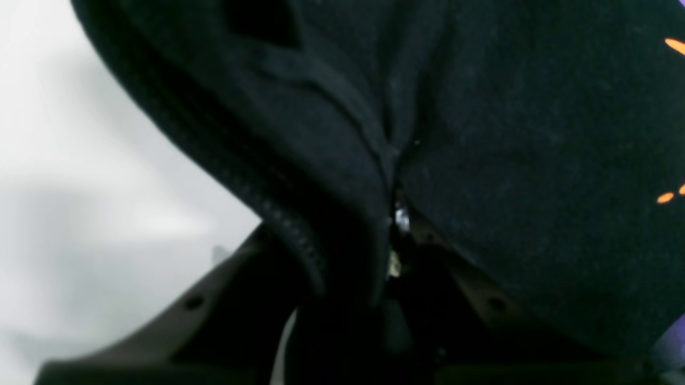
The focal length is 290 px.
What depth does the camera see pixel (x=44, y=154) at? Reply in plain English. It's 10.8cm away.
How far does pixel (x=100, y=230) lie from the point of view of this shot? Reply in plain English. Somewhere near 11.7cm.
How far is pixel (x=14, y=252) from me, looking through this camera? Reply in plain English. 11.2cm from the camera.
